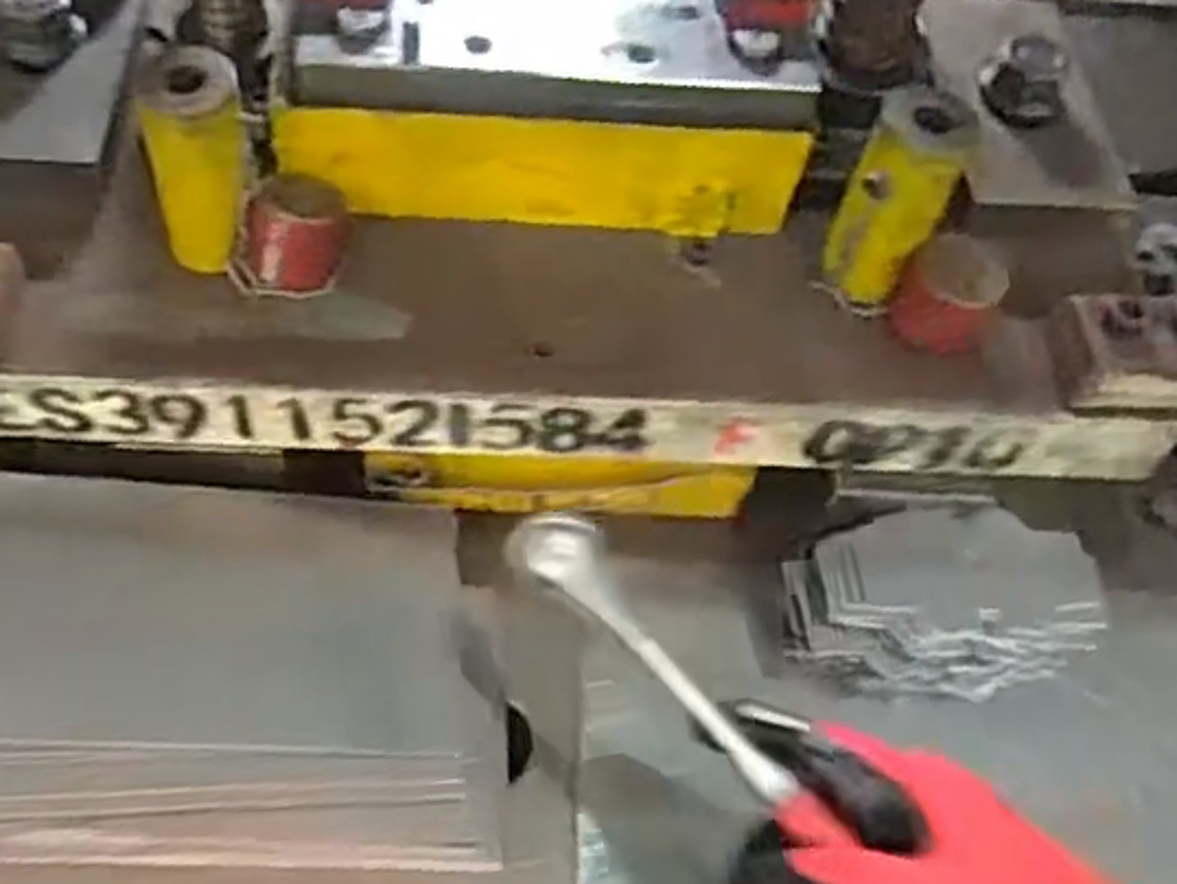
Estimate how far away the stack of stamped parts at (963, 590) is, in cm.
57.9
